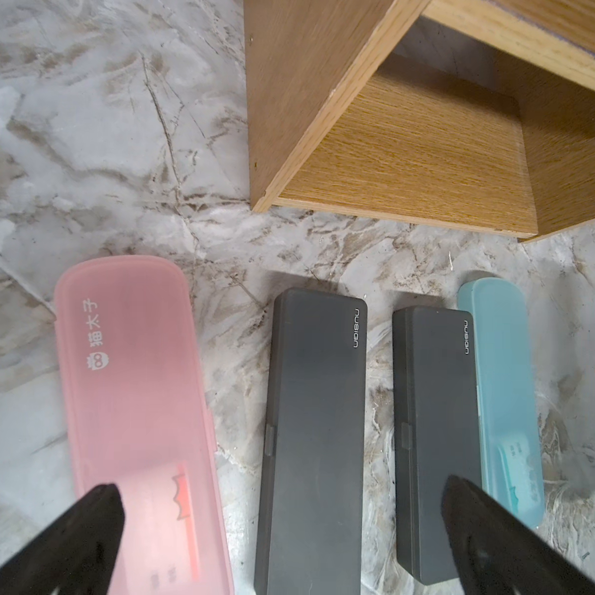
> After a 46 mm push forward along its pointing axis, is the end effector still shy of the black case @ <313, 449>? Yes or no?
Yes
> How big is the gap between the gripper tips and the pink case @ <141, 435> in millimetres? No need to be exact.
Roughly 127 mm
> In this wrist-cam shot, is the black case @ <313, 449> on the left or the right side of the fingers?
Right
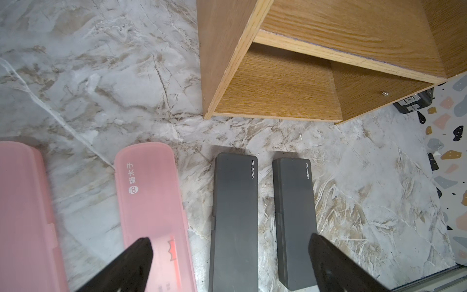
> After a 50 mm push forward along its pointing axis, is the end effector still shy of the pink case @ <153, 216>? Yes or no?
Yes
> How big is the gap between the gripper tips and the black case @ <294, 198> in millimetres? No need to be exact.
Roughly 215 mm
> In this wrist-cam shot, is the pink case @ <153, 216> on the left or the right side of the fingers?
Left
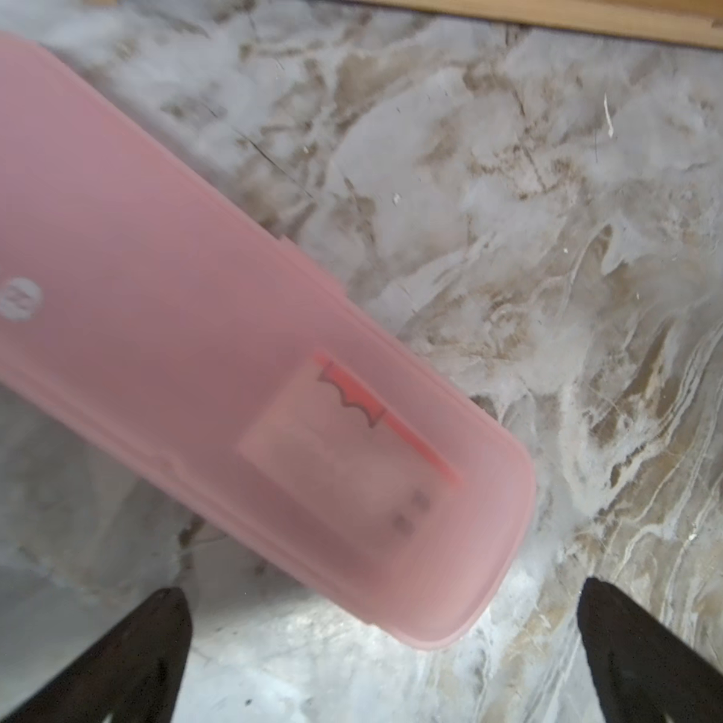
> After a 41 mm push forward along its pointing axis, is the end effector still shy of the translucent pink pencil case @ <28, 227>? Yes or no?
Yes
> In this wrist-cam shot, is the translucent pink pencil case on the left or the right side of the fingers?
Left
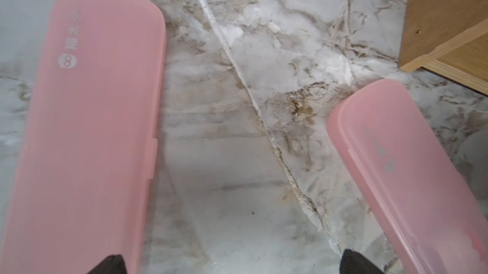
> After a 40 mm push forward along its pointing axis, is the end effector still shy of the pink case @ <420, 198>? Yes or no?
Yes
> In this wrist-cam shot, is the pink case @ <420, 198> on the left or the right side of the fingers?
Right
